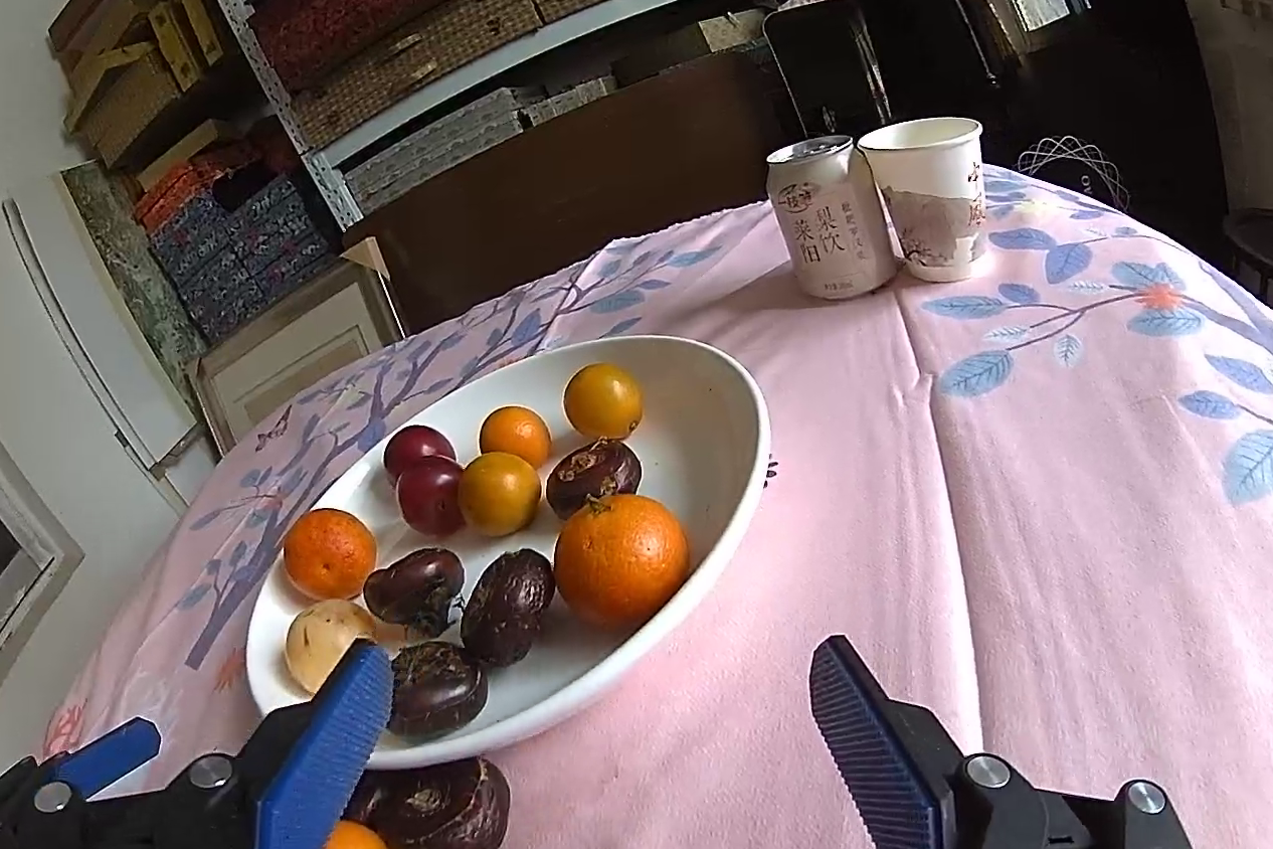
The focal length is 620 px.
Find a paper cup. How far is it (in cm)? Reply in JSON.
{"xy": [926, 164], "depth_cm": 25.4}
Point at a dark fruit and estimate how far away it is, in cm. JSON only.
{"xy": [601, 469], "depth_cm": 25.0}
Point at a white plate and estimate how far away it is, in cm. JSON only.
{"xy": [702, 437], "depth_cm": 26.8}
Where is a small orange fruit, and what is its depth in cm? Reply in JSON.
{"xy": [624, 546], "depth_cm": 18.6}
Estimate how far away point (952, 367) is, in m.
0.241
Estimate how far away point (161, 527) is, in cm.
121.5
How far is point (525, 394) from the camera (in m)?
0.355
